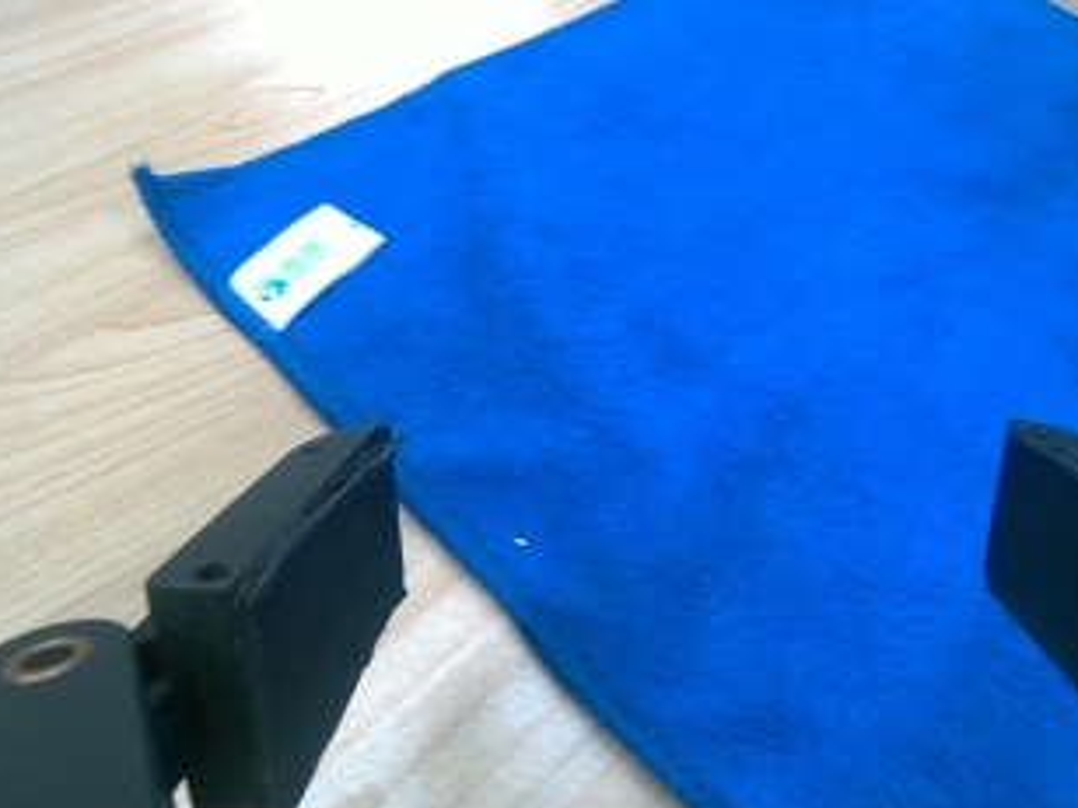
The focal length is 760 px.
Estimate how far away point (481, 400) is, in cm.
16.9
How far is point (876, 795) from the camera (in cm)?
13.1
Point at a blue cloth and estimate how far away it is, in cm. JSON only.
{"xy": [799, 236], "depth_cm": 20.4}
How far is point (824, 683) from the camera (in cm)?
14.1
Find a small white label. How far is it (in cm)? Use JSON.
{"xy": [327, 243], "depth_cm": 19.0}
